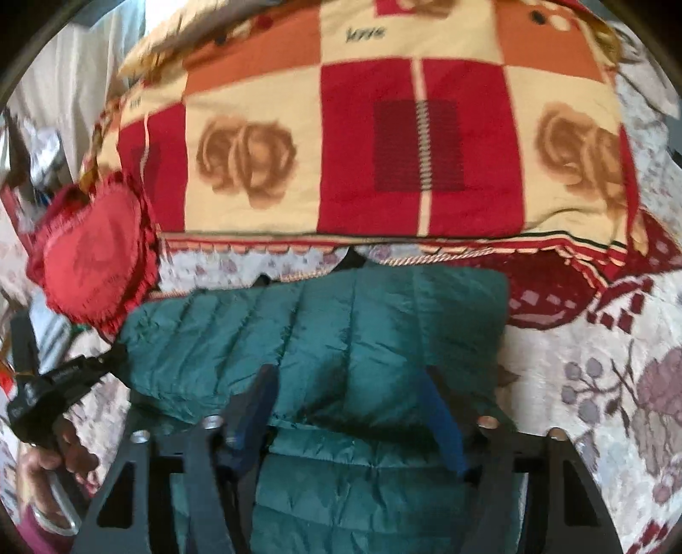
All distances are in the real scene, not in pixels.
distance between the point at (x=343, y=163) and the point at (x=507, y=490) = 14.2 inches
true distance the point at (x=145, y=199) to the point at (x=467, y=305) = 25.7 inches
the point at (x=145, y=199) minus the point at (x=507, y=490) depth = 15.7 inches
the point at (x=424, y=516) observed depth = 4.9 inches
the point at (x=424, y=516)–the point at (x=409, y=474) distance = 1.4 inches
